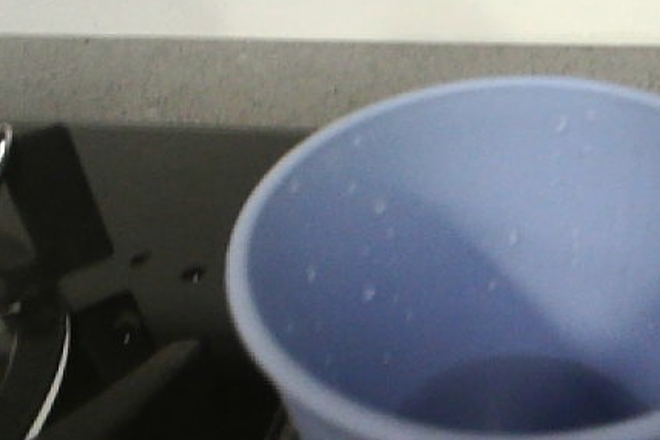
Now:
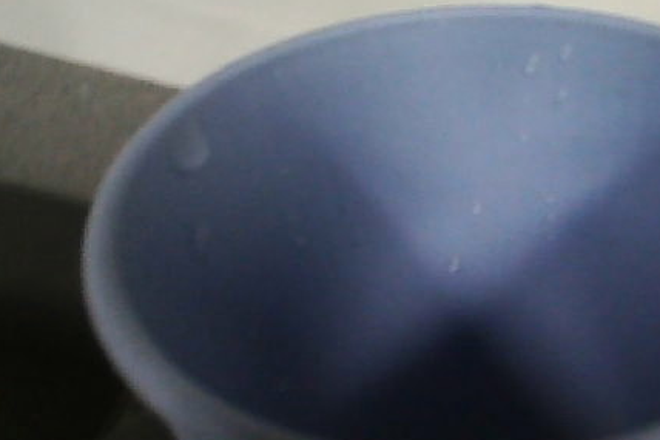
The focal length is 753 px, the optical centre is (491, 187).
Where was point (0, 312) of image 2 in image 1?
[209, 224]
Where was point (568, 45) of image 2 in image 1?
moved
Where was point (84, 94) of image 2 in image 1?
[244, 61]
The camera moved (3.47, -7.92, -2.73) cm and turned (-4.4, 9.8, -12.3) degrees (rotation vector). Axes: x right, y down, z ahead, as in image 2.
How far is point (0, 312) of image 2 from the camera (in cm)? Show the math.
In image 1: (209, 224)
Lens distortion: small
Corrected for the turn = (209, 224) rotated by (4.4, -9.8, 12.3) degrees = (55, 86)
Parallax in y = 86 − 312 = -226 px
Pixels from centre = 86 − 187 = -101 px
Depth = (focal length × move down − pixels from centre × move ahead) / parallax = (753 × (-7.92) − (-101) × (-2.73)) / (-226) = (-5963.76 − 275.73) / (-226) = -6239.49 / (-226) = 27.6 cm
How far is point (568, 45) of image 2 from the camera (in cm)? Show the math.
In image 1: it moved, so can't triangulate
Depth by eye ≈ 12.2 cm
